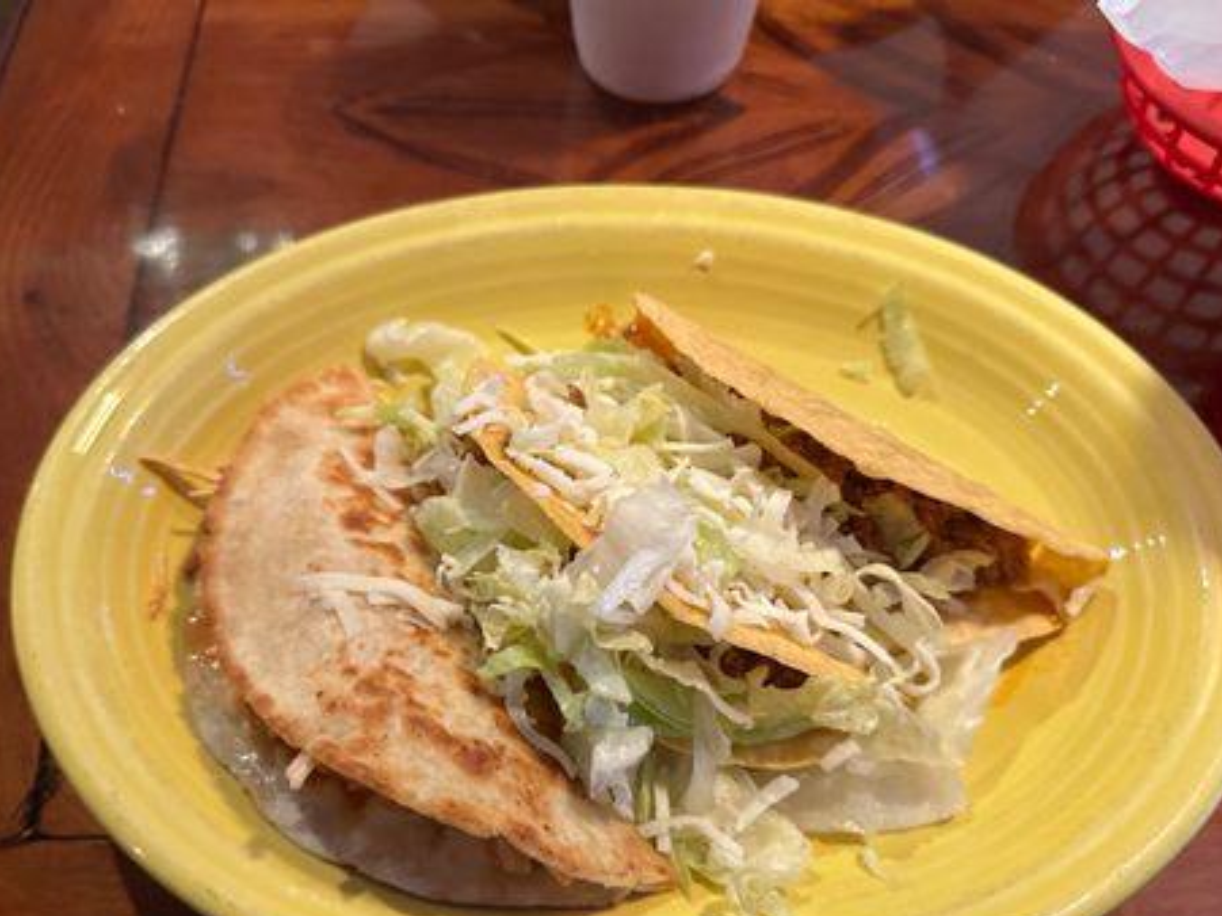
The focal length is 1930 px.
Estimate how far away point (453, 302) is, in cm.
51.7
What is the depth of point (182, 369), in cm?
48.1
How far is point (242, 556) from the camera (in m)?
0.449
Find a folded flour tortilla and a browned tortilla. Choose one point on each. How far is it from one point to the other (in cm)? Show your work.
Folded flour tortilla: pixel (388, 684), depth ≈ 41.8 cm
Browned tortilla: pixel (865, 467), depth ≈ 45.2 cm
Offset across the image ≈ 11.8 cm
Depth offset = 45.2 − 41.8 = 3.4 cm
Total distance = √(offset across the image² + depth offset²) = √(11.8² + 3.4²) = 12.3 cm
